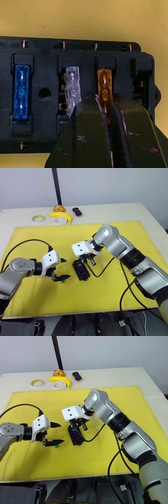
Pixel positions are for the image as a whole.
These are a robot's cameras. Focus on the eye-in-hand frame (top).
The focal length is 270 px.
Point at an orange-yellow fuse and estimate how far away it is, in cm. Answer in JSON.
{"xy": [104, 83], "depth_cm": 10.2}
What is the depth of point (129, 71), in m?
0.109
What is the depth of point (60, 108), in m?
0.104
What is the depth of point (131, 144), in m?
0.067
